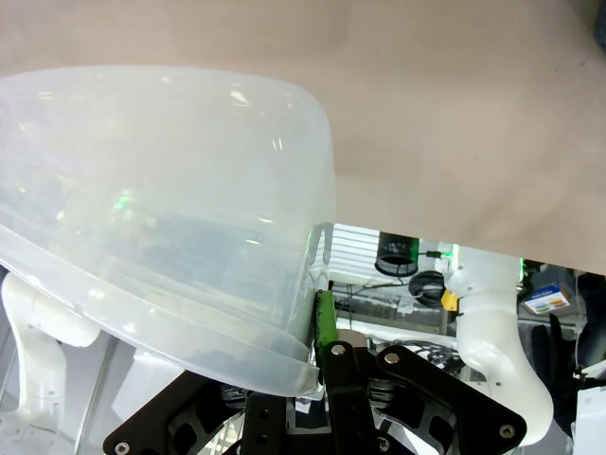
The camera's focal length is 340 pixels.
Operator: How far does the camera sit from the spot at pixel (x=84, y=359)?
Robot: roughly 270.4 centimeters
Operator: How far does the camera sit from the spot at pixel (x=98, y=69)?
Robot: roughly 28.5 centimeters
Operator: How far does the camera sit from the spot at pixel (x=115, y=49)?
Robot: roughly 27.7 centimeters
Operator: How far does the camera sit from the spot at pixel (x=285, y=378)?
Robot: roughly 9.9 centimeters
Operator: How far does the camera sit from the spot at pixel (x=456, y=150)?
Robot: roughly 30.0 centimeters
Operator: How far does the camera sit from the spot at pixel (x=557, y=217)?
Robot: roughly 33.2 centimeters
